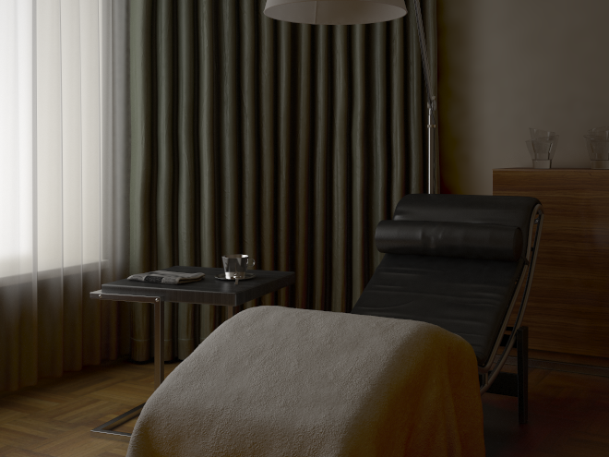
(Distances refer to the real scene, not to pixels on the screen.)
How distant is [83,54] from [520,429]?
2.35 m

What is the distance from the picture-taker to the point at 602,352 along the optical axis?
3551 mm

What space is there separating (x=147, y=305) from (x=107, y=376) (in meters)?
0.36

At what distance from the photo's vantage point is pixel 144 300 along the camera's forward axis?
109 inches

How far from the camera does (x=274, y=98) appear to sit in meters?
3.96

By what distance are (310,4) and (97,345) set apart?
1854mm

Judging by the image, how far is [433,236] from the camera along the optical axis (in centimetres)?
309

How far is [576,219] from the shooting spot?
3554 mm

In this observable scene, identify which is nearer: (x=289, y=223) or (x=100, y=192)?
(x=100, y=192)

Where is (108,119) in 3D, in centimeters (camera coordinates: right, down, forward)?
(-89, -49, 370)

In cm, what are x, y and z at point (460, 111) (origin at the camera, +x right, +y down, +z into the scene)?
(83, -62, 424)

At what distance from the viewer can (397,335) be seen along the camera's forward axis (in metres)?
2.14

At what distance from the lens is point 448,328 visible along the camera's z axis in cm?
283

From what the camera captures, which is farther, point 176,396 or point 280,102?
point 280,102

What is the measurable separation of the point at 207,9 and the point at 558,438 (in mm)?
2350

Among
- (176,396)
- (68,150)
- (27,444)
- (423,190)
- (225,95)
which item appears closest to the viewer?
(176,396)

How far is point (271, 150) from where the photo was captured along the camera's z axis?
12.8 ft

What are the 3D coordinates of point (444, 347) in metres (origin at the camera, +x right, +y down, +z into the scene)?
(0.38, 0.32, 2.26)

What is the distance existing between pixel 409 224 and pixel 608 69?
57.7 inches

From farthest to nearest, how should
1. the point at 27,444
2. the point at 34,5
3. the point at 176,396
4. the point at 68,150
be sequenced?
the point at 68,150 > the point at 34,5 > the point at 27,444 > the point at 176,396

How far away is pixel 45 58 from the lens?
3371 millimetres

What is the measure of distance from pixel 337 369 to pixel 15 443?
137cm
